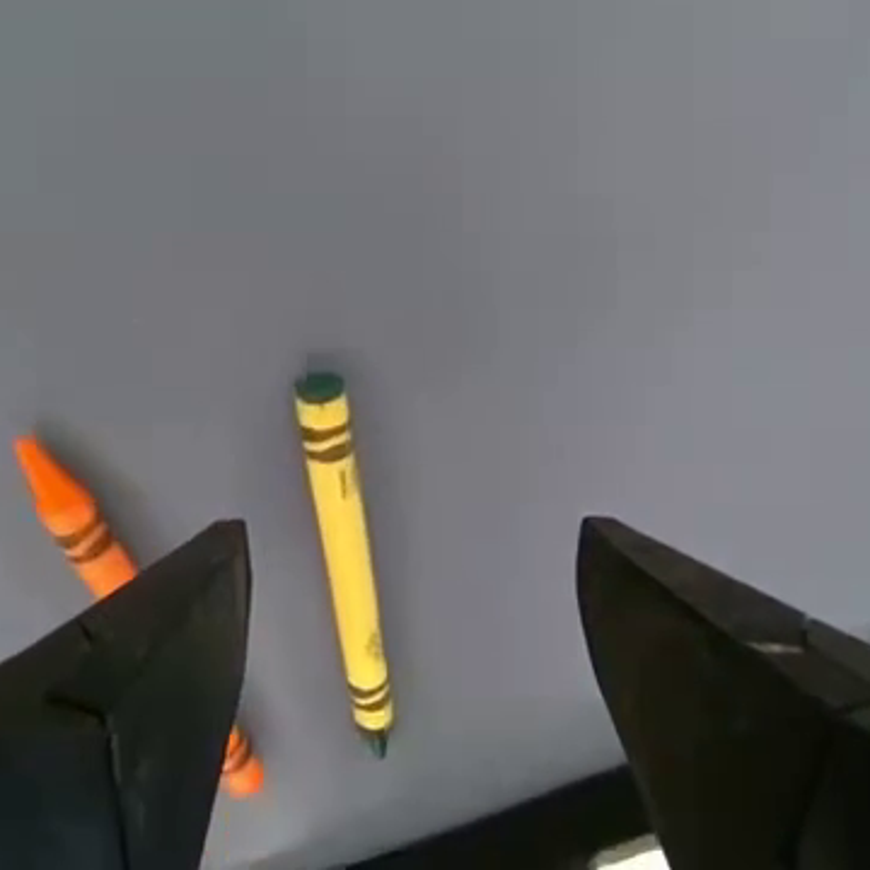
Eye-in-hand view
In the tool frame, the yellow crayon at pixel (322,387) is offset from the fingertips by 14 millimeters to the left, 17 millimeters up and 26 millimeters forward.
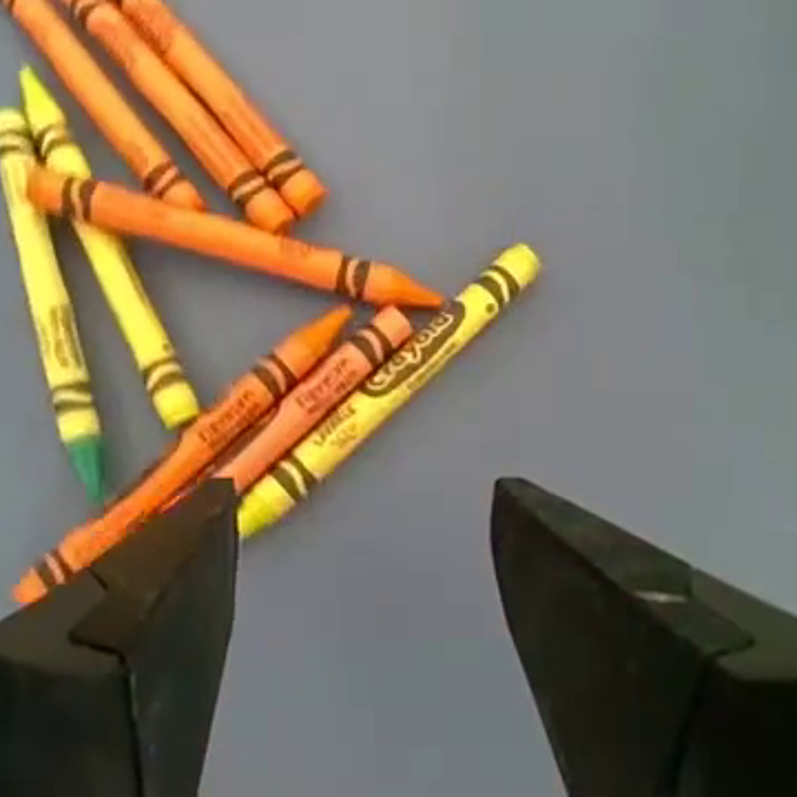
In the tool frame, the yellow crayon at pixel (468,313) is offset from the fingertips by 26 millimeters to the right, 18 millimeters up and 56 millimeters forward.
